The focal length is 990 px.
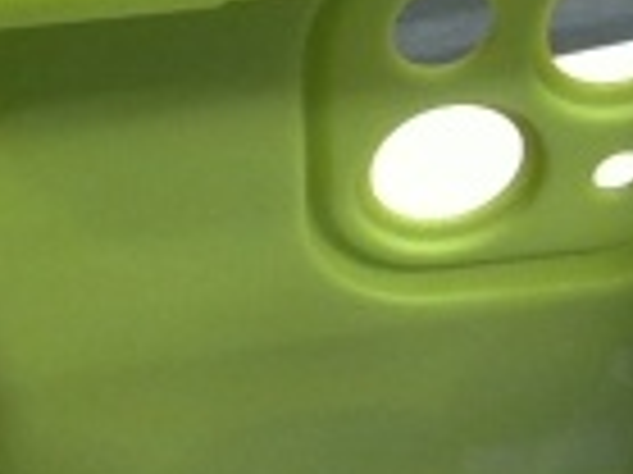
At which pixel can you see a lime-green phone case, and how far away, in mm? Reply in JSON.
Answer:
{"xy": [289, 344], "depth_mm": 85}

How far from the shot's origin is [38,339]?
8.1 centimetres

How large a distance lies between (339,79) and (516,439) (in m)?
0.042

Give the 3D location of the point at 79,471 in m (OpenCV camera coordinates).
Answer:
(-0.022, 0.022, 0.092)

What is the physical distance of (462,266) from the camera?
3.29 inches

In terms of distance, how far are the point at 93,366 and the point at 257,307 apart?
0.015 metres

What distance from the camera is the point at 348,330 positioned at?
8.4cm

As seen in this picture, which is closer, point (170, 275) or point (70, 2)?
point (70, 2)

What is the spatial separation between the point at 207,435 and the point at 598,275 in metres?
0.037

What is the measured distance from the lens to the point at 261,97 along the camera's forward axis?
0.069 m

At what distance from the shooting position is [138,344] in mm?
83

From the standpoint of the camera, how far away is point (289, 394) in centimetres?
8.9

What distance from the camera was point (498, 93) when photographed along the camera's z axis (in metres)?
0.073

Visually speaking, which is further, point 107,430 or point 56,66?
point 107,430

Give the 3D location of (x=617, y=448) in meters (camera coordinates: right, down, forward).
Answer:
(0.028, 0.020, 0.098)

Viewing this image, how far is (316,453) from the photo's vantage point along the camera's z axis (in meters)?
0.094
